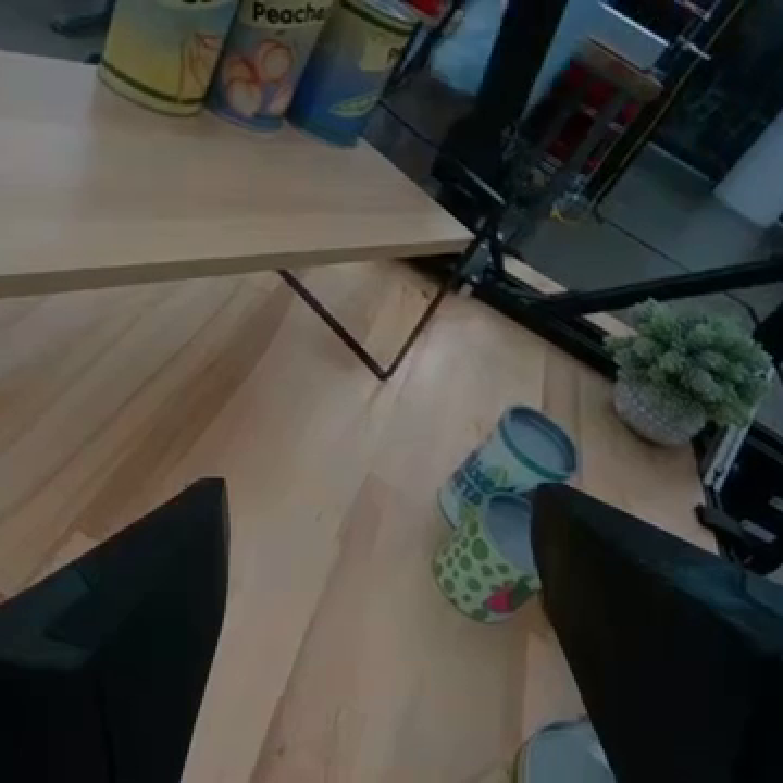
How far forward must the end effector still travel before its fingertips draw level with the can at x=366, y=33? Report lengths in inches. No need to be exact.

17 in

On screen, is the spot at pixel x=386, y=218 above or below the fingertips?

above

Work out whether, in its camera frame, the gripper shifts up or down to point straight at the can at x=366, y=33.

up

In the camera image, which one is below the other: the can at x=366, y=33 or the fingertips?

the fingertips

